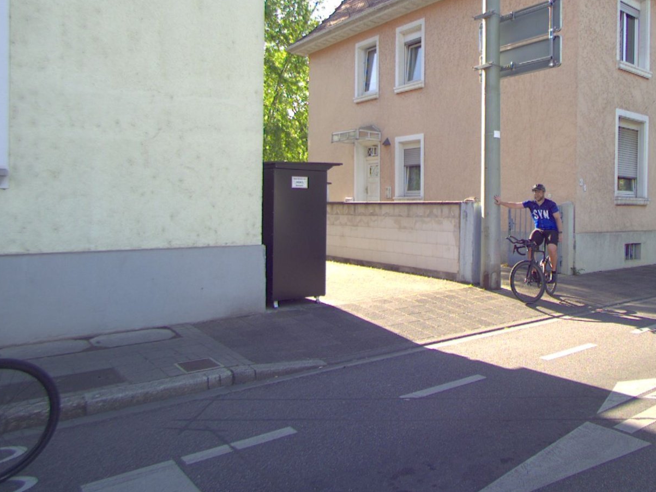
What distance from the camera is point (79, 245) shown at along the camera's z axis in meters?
6.28

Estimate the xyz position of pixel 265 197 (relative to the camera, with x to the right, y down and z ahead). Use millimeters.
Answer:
(-850, -651, 7715)

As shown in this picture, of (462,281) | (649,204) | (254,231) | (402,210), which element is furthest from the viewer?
(649,204)

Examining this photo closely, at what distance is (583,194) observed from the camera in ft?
38.0

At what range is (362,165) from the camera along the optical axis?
18.5 meters

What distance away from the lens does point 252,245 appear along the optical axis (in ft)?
23.9

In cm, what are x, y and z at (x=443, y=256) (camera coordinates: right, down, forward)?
(224, 20, 1032)

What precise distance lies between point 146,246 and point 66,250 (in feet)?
2.66

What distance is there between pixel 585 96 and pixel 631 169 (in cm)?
296

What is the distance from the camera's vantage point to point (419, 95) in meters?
15.7

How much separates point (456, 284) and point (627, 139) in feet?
23.8

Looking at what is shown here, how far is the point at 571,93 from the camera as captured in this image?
11.4 meters

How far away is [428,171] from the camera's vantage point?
1546 centimetres

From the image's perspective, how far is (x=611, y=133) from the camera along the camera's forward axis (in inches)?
476

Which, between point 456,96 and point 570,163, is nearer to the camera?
point 570,163

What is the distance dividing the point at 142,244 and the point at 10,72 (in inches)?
83.6

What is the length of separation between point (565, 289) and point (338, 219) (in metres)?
5.77

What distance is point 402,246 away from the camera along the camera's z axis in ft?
37.2

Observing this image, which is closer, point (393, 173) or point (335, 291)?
point (335, 291)

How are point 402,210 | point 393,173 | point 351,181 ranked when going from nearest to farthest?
point 402,210 < point 393,173 < point 351,181

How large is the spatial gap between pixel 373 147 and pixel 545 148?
7.06 metres

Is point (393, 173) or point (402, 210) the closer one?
point (402, 210)

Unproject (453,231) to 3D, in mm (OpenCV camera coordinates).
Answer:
(2393, -253, 10074)
